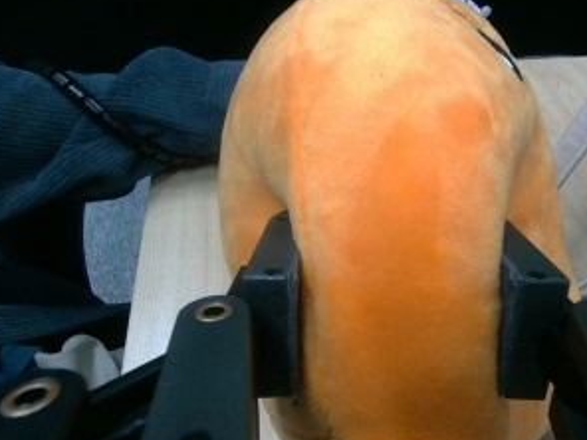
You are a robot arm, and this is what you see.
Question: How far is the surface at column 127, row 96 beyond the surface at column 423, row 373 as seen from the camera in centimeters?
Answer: By about 21.9 centimeters.

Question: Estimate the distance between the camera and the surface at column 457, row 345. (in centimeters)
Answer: The depth is 7.6 centimeters.

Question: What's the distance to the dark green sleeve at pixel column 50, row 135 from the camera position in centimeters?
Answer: It's 29.2 centimeters away.

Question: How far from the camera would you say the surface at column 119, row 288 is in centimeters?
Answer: Estimated at 99.9 centimeters.

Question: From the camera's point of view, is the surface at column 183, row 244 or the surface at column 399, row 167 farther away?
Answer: The surface at column 183, row 244.

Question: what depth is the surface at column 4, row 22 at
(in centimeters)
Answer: It's about 113.8 centimeters away.

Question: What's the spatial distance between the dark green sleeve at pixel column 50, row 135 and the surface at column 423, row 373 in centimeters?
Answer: That's roughly 29.0 centimeters.

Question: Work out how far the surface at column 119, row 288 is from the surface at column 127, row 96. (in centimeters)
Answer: About 78.9 centimeters apart.

